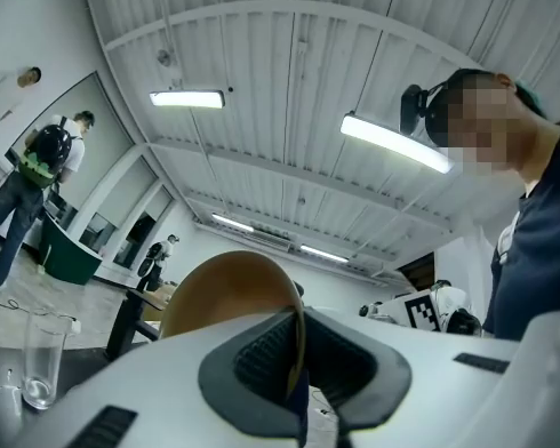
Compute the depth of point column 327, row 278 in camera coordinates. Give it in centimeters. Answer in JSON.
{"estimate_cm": 472.7}

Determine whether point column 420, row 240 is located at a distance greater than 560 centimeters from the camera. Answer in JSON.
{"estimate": false}

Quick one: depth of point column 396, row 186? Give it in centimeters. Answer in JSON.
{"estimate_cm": 210.7}

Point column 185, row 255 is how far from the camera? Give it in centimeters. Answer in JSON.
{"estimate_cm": 485.8}

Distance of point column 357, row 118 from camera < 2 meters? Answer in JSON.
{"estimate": true}

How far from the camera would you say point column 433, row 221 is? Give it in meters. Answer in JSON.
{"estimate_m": 2.127}

